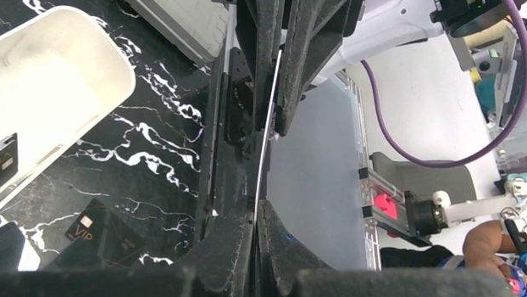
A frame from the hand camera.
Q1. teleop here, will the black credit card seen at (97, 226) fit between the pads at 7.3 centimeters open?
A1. yes

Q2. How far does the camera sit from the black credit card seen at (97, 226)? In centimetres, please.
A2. 39.7 centimeters

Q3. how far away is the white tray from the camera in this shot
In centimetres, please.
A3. 39.4 centimeters

